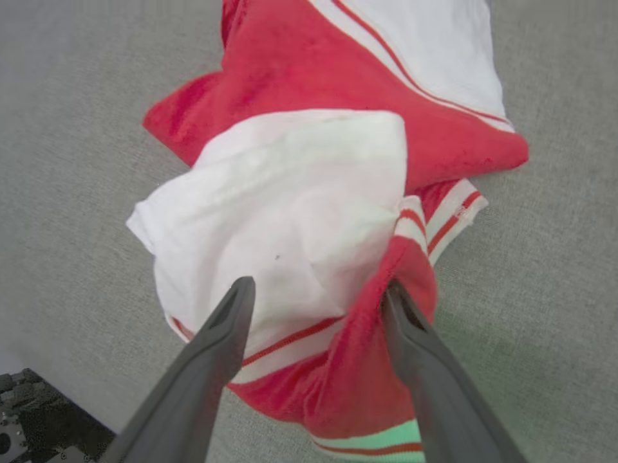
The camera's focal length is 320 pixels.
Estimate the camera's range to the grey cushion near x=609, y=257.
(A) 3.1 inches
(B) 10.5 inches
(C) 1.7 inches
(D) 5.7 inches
D
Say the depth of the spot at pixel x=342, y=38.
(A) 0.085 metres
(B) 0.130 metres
B
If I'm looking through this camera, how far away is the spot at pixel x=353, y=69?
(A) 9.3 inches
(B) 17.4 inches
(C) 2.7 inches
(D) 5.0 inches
D
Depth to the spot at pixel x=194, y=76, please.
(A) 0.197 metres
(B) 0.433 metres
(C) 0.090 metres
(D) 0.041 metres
A
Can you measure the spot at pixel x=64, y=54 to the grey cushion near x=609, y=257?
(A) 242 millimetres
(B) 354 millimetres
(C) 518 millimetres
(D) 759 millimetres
B
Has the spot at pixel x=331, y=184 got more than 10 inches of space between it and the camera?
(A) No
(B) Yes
A
